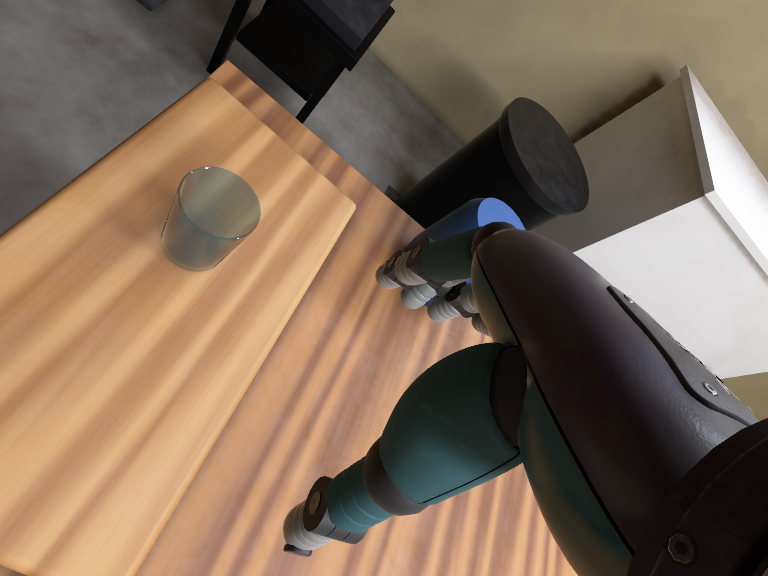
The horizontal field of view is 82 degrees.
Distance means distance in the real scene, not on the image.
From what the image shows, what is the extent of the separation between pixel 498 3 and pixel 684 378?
8.009 ft

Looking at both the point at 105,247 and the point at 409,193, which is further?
the point at 409,193

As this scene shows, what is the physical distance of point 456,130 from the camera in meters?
2.617

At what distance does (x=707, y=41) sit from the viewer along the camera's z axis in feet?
6.322

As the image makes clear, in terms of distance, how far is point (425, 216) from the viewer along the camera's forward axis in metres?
1.841

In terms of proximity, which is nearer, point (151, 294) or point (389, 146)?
point (151, 294)

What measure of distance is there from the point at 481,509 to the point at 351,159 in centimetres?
168.6

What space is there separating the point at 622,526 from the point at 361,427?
51.5 centimetres

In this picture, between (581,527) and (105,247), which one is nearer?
(581,527)

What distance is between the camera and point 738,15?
1829 mm

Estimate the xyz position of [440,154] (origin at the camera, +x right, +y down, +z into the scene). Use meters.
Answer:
(0.317, -0.749, 2.470)

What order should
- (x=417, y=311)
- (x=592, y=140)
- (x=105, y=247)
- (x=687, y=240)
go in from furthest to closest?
(x=592, y=140)
(x=687, y=240)
(x=417, y=311)
(x=105, y=247)

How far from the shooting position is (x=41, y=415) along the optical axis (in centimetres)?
35.6

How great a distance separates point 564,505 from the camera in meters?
0.074

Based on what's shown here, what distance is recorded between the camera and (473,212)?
0.593 meters

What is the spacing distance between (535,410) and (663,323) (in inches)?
85.77

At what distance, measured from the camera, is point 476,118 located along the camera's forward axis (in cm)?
252.2

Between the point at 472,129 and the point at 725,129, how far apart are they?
1198 millimetres

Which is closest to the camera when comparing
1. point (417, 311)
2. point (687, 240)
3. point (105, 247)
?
point (105, 247)

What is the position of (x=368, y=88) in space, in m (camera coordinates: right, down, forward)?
(-0.080, -1.033, 2.278)

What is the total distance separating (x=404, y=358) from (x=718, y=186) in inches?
54.39

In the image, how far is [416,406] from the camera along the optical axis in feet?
0.346

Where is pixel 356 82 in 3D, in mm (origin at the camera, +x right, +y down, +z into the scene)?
(-140, -1044, 2235)
